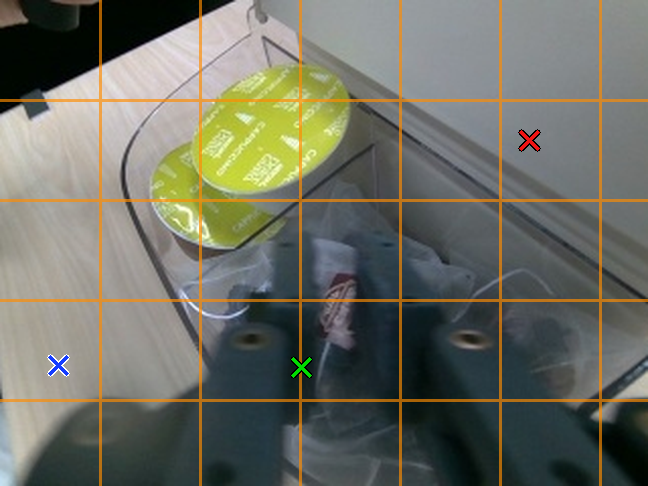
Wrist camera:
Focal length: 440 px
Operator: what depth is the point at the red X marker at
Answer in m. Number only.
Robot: 0.091
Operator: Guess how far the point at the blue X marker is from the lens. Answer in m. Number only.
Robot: 0.227
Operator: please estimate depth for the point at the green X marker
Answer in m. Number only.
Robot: 0.074
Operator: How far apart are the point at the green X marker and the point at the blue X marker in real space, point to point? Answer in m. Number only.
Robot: 0.211
